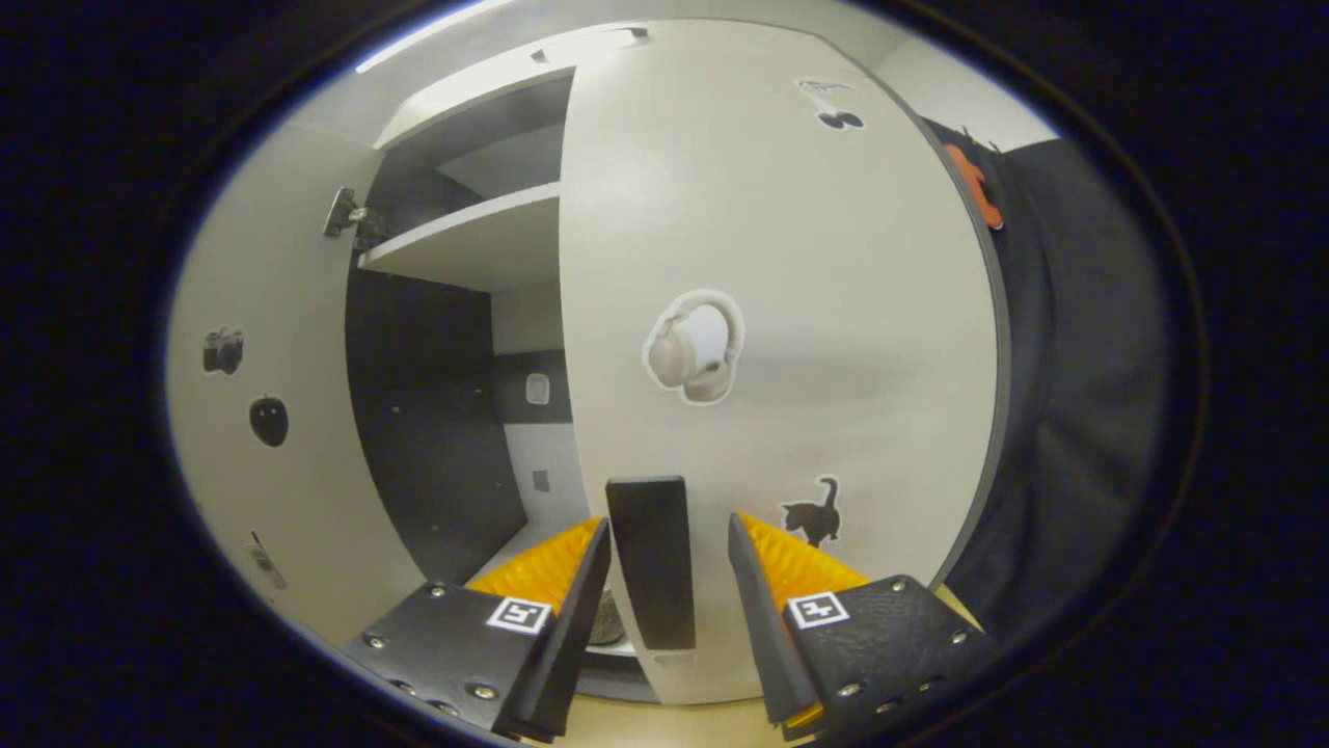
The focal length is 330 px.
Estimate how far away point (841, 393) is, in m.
0.15
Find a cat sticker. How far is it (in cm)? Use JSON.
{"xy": [814, 517], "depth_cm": 15.8}
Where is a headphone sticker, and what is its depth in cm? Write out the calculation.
Position in the image: (689, 365)
Edge pixels: (656, 320), (736, 366)
Apparent size = √((736 − 656)² + (366 − 320)²) = 92 px
Real size ≈ 4.4 cm
Distance = focal length × real size ÷ apparent size = 330 × 4.4 ÷ 92 = 15.8 cm
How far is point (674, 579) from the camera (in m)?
0.13
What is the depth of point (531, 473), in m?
0.54
